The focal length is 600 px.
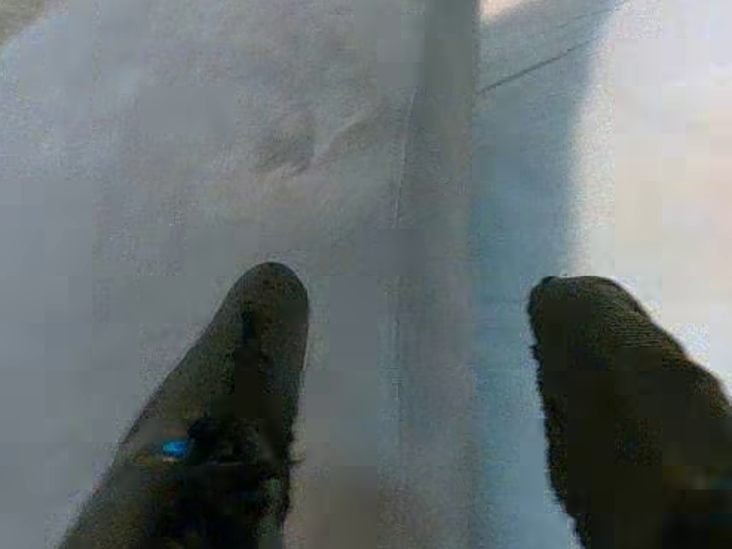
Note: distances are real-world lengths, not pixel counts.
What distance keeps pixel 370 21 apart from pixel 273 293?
137 millimetres

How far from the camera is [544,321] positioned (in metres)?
0.094

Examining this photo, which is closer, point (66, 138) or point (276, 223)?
point (276, 223)

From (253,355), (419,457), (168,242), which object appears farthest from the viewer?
(168,242)

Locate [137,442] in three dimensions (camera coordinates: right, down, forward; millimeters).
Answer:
(-24, 18, 65)

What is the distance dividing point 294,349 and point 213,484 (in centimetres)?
2.6

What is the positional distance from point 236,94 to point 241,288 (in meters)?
0.128

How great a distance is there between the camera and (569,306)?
8.9 centimetres

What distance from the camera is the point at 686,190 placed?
8.21 inches

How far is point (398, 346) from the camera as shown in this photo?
15.5 centimetres

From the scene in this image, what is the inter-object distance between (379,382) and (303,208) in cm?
5.6

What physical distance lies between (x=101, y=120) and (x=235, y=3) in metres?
0.066

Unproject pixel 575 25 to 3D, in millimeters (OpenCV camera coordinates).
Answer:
(101, -119, 278)

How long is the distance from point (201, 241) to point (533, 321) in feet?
0.376

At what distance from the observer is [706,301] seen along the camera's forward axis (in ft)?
0.620

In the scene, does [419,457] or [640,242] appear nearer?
[419,457]

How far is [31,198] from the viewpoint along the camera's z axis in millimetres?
220

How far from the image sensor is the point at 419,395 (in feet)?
0.497

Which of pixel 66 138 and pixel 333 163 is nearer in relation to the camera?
pixel 333 163

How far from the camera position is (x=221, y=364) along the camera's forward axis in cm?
7.1

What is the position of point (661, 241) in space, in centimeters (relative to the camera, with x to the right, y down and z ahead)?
(10.4, -1.2, 20.7)

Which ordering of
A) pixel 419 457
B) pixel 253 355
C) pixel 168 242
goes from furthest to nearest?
pixel 168 242 > pixel 419 457 > pixel 253 355

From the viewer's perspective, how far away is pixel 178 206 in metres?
0.188
